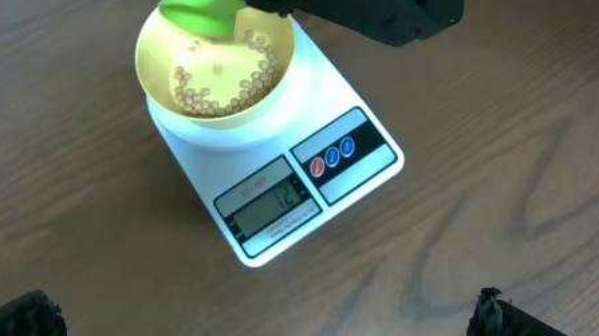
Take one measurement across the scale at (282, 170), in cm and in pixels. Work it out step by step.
Actual span ≈ 15.1 cm
Edges: (194, 188), (351, 87)
Span in the image = sqrt((351 - 194)^2 + (188 - 87)^2) = 187 px
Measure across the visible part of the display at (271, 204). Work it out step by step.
Actual span ≈ 5.2 cm
Edges: (238, 227), (294, 189)
Span in the image = sqrt((294 - 238)^2 + (227 - 189)^2) = 68 px
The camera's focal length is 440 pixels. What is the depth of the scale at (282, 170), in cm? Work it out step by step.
Distance = focal length * actual span / span in the image = 440 * 15.1 / 187 = 35.5 cm
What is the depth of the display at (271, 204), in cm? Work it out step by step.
Distance = focal length * actual span / span in the image = 440 * 5.2 / 68 = 33.6 cm
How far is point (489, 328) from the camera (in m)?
0.088
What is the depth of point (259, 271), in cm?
34.1
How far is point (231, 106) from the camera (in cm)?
33.9
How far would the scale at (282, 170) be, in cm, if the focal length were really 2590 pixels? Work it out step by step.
Distance = focal length * actual span / span in the image = 2590 * 15.1 / 187 = 209.1 cm
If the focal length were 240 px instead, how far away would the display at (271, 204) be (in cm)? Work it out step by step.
Distance = focal length * actual span / span in the image = 240 * 5.2 / 68 = 18.4 cm
